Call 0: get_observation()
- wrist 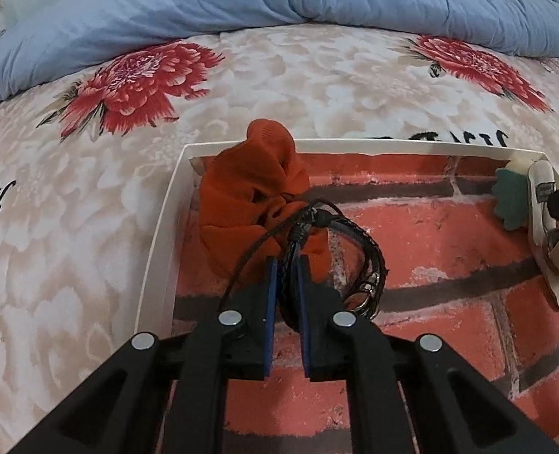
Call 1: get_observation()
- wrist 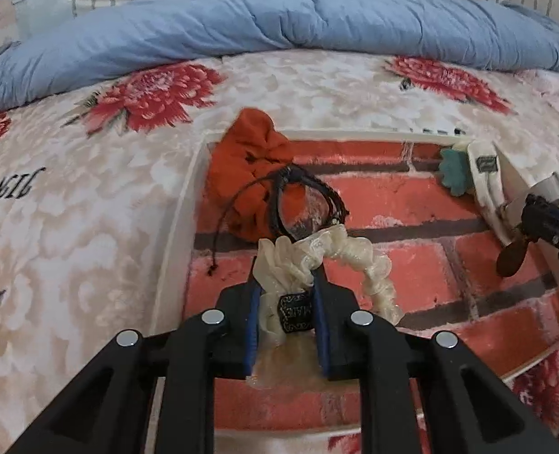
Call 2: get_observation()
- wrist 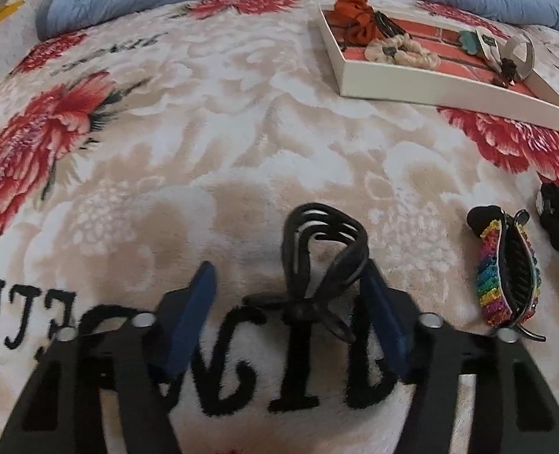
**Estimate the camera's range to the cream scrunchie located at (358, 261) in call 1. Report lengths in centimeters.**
12.2 cm

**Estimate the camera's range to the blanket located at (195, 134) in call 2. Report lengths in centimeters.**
19.3 cm

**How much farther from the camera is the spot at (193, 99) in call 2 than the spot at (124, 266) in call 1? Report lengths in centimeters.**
3.1 cm

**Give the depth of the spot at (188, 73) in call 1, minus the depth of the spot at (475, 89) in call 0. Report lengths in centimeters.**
15.0 cm

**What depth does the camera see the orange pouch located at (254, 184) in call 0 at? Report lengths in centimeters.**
13.5 cm

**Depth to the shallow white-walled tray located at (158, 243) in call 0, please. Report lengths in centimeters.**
14.2 cm

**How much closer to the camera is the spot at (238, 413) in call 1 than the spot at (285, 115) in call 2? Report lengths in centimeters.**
6.8 cm

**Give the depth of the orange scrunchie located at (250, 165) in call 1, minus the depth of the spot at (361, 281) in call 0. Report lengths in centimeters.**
5.7 cm

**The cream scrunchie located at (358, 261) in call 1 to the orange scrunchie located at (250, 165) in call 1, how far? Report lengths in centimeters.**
11.6 cm

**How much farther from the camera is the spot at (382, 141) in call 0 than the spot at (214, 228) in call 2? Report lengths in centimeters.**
3.4 cm

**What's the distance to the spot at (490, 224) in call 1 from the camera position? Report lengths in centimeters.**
20.7 cm

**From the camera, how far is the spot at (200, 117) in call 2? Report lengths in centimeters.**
20.5 cm

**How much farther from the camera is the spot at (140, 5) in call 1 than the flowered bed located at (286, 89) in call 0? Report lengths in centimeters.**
18.7 cm

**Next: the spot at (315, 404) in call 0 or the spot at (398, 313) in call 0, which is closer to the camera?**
The spot at (315, 404) in call 0

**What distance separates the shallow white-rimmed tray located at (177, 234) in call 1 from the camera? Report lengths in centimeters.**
18.1 cm

